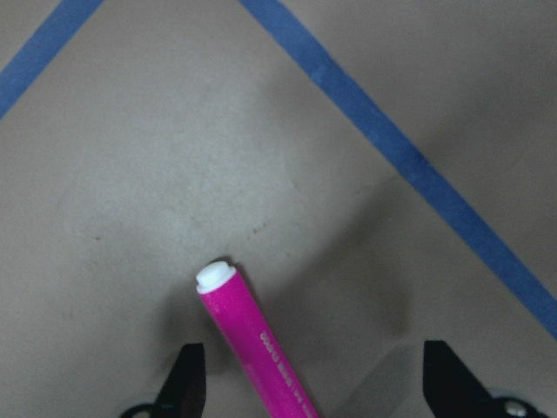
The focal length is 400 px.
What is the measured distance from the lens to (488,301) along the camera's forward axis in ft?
0.498

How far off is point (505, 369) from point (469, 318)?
27 mm

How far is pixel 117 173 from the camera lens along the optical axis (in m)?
0.143

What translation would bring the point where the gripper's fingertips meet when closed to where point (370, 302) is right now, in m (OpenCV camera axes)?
(0.021, -0.023, -0.008)

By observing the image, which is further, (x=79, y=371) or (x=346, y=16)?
(x=79, y=371)

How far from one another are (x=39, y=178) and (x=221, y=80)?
74 mm

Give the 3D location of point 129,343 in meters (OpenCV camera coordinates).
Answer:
(-0.058, 0.051, 0.155)

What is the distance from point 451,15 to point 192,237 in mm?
117

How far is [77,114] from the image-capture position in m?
0.139

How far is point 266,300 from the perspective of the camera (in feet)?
0.498

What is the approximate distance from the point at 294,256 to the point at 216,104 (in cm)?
6.1

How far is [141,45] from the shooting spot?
0.444 ft

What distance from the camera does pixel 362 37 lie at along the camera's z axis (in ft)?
0.442

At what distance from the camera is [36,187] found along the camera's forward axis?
14.4 centimetres

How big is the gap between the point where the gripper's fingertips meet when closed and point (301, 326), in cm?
1.5

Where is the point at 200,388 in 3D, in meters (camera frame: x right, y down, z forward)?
(-0.028, 0.062, 0.142)

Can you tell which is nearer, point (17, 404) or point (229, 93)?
point (229, 93)

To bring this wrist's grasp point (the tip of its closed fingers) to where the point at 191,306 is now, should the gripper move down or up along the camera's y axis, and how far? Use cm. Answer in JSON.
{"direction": "up", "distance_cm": 2.1}

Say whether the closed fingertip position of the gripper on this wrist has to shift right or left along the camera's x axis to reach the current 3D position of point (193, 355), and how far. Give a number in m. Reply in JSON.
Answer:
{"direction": "left", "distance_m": 0.042}

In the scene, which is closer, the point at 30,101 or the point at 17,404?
the point at 30,101

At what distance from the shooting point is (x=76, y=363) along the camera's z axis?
15.6 centimetres

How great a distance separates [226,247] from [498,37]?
118mm

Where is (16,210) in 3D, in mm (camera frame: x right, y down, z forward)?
(-96, 0, 145)

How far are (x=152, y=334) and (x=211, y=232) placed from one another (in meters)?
0.046

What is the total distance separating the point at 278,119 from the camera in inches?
5.50
